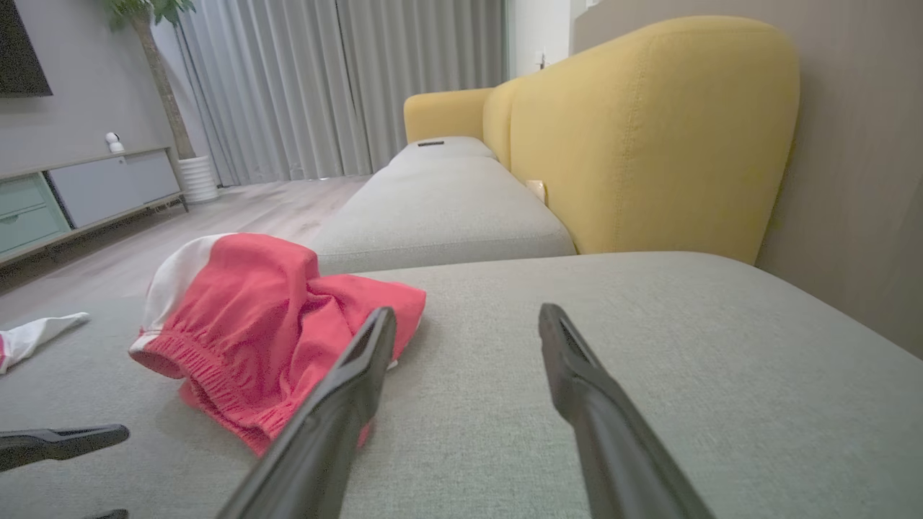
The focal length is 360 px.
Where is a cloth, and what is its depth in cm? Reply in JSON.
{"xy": [251, 323], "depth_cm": 23.9}
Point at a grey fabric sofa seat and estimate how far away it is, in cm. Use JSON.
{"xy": [412, 192], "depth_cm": 94.1}
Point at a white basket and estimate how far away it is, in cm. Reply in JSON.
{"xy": [200, 188], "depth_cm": 297.6}
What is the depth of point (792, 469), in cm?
19.0
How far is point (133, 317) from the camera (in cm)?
40.7
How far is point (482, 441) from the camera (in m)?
0.219
